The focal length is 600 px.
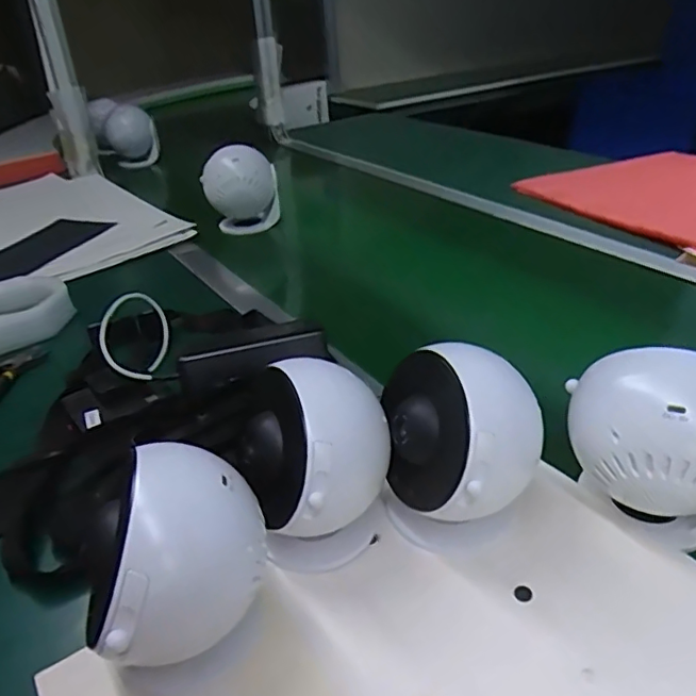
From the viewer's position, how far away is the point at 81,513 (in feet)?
1.418

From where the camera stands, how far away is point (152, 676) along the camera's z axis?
0.329 metres

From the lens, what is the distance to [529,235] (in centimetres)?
125.2

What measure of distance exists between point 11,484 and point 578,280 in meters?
1.114

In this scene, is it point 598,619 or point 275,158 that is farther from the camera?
point 275,158

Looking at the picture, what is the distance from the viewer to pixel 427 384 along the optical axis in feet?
1.189

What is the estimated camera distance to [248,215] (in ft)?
3.074

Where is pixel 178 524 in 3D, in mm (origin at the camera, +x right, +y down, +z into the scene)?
(-84, 87, 298)

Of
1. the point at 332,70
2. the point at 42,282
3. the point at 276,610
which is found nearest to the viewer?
the point at 276,610

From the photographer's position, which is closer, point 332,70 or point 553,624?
point 553,624

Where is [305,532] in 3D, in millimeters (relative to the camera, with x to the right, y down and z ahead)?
(-25, 110, 358)

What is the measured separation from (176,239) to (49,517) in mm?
537

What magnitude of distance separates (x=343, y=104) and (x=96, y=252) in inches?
52.91

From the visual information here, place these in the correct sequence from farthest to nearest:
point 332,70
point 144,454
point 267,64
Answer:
point 332,70 → point 267,64 → point 144,454

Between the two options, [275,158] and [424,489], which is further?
[275,158]

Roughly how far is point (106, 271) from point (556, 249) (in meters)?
0.867

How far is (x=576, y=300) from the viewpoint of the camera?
1.285 metres

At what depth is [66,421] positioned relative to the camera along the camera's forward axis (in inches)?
19.34

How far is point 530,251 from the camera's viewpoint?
1.274m

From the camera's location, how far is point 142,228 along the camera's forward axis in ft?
3.076

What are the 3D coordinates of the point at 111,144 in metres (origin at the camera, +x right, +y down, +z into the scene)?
(-0.583, -0.502, 1.482)

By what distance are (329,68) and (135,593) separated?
217.6cm

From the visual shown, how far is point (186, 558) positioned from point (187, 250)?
67.4 cm
